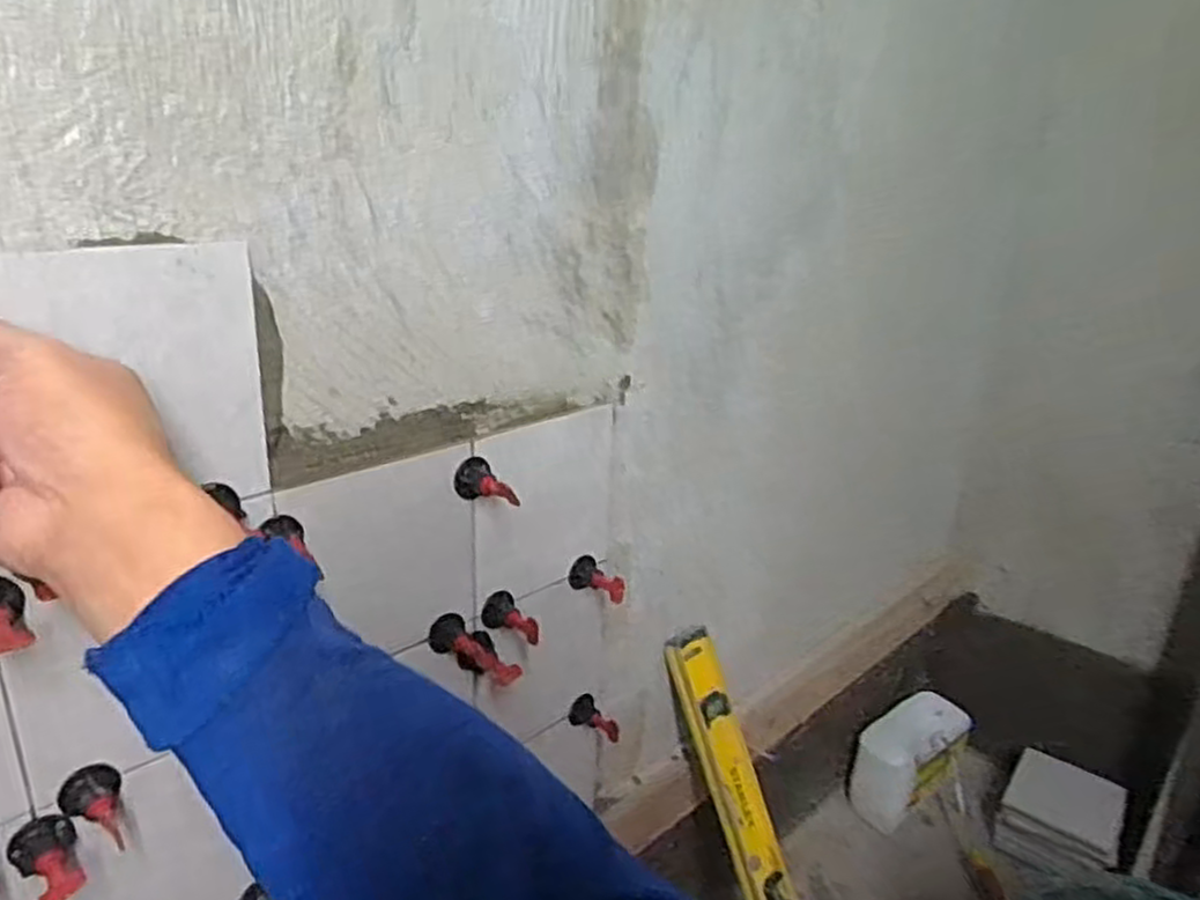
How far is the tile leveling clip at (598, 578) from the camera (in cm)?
72.9
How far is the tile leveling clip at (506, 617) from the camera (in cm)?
66.2
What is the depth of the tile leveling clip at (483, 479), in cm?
60.9
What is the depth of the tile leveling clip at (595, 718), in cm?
78.8
